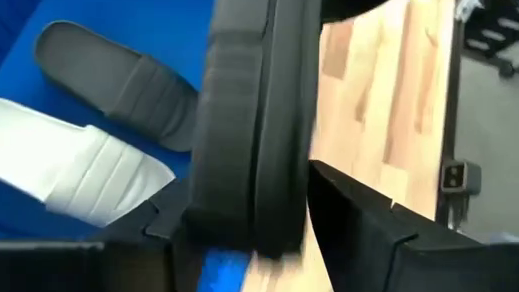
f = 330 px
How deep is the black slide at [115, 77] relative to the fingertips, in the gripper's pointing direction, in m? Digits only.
0.304
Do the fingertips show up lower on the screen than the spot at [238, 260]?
no
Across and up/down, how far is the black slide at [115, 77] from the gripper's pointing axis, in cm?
16.3 to the left, then 3.2 down
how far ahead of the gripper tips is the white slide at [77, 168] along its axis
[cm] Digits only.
22.0
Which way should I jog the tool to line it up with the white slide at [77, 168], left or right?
left
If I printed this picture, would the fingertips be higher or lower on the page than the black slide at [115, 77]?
lower
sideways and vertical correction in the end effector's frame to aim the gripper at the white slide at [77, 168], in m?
0.186 to the left, then 0.116 down
